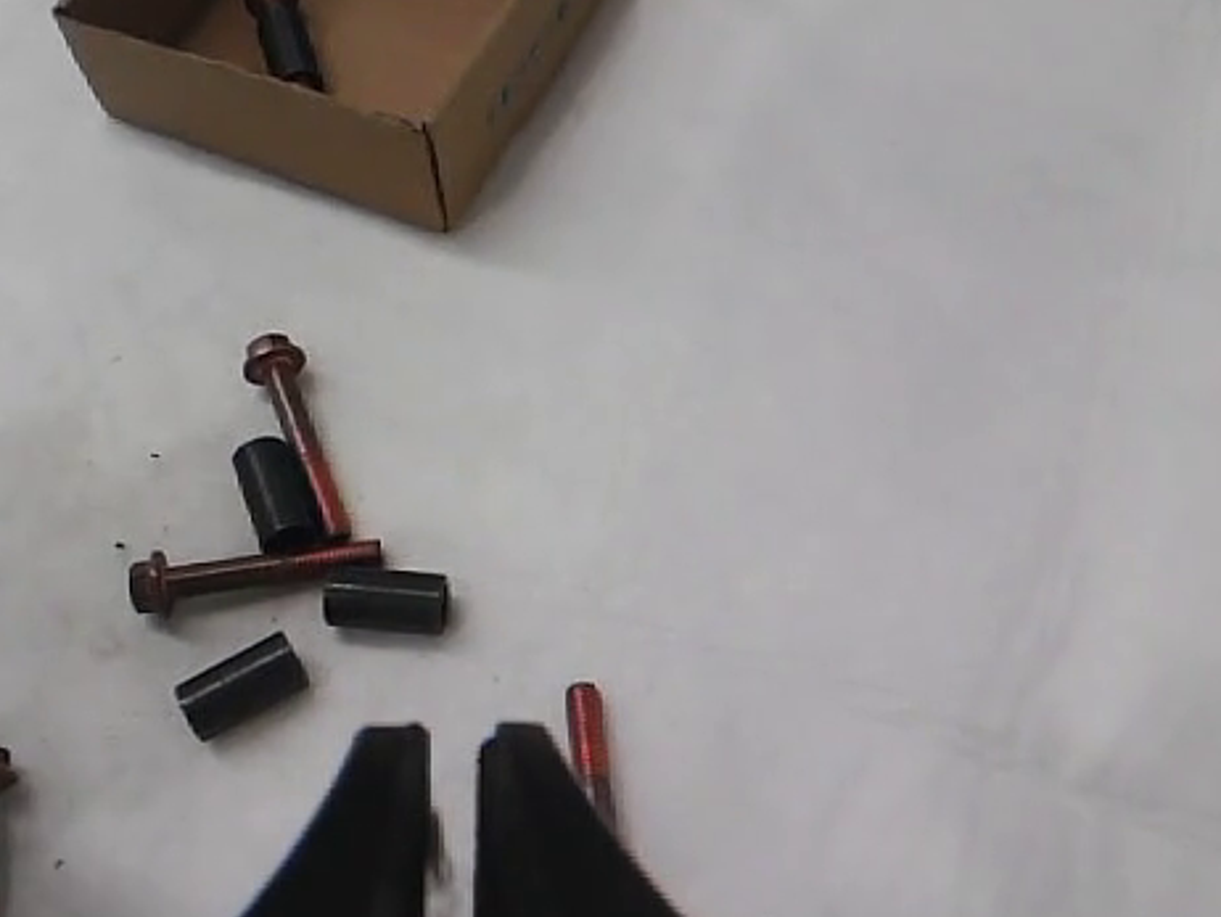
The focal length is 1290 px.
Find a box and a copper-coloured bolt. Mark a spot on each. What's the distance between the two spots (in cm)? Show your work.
Box: pixel (447, 3), depth: about 50.4 cm
Copper-coloured bolt: pixel (588, 730), depth: about 35.6 cm
Offset in the image plane: about 25.6 cm
Depth offset = 50.4 - 35.6 = 14.8 cm
Total distance = sqrt(offset in the image plane^2 + depth offset^2) = sqrt(25.6^2 + 14.8^2) = 29.6 cm
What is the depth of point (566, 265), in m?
0.440
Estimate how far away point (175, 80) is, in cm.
45.8
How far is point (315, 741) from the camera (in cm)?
37.1
